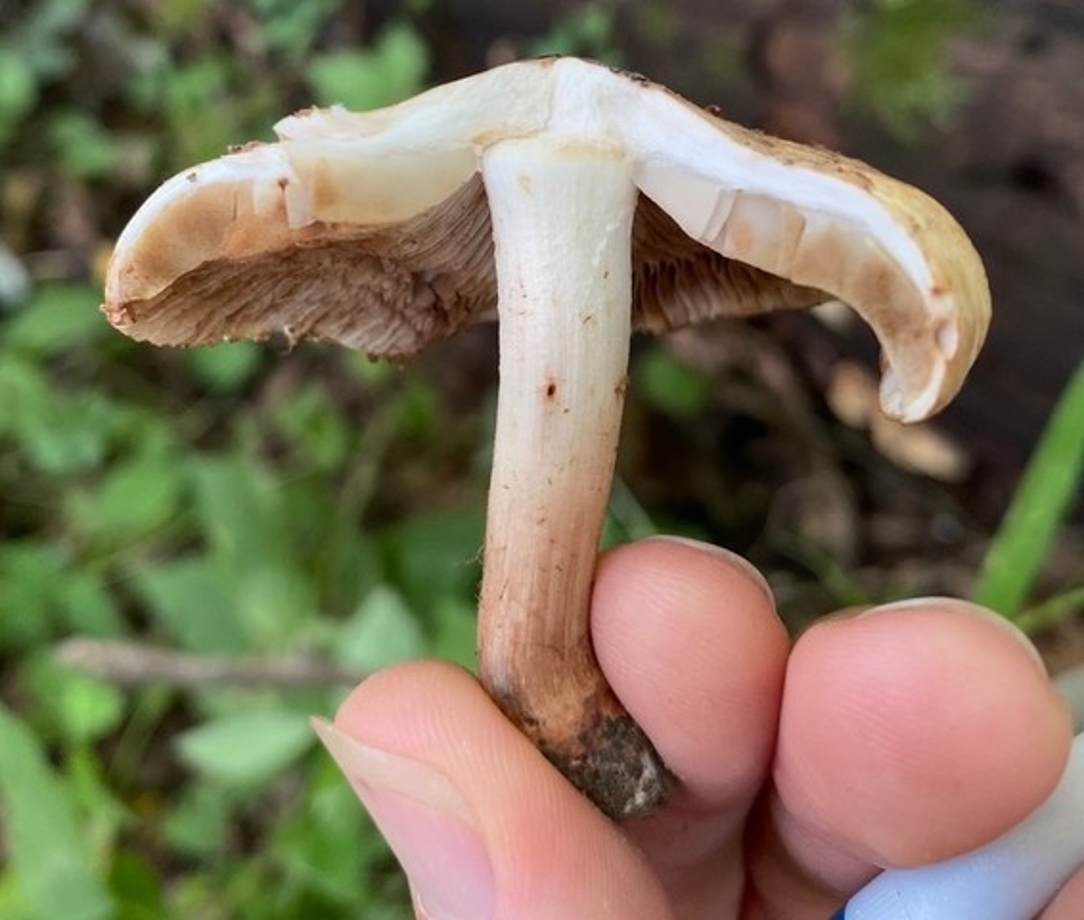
How far away from the viewer does the mushroom sit? Answer in a sentence. The mushroom sits 5.6in from the camera.
How far off is point [248, 299] from the mushroom @ [564, 296]? Answer in a sentence. The vector from the mushroom @ [564, 296] to point [248, 299] has a length of 1.0in.
whats closer to the camera point [248, 299] or point [811, 37]
Answer in a sentence. Checking point [248, 299] against point [811, 37], the one with less depth is point [248, 299].
How far away from the viewer does point [644, 98] sit? Answer in a sentence. The distance between the camera and point [644, 98] comes out to 5.3in.
Tell me how far it is between point [945, 75] and point [811, 37]. Answer in a sentence. From point [945, 75] to point [811, 37] it is 0.6in.
What's the distance to point [945, 75] from the camera position? Answer in a sentence. The distance from the camera to point [945, 75] is 7.5in.
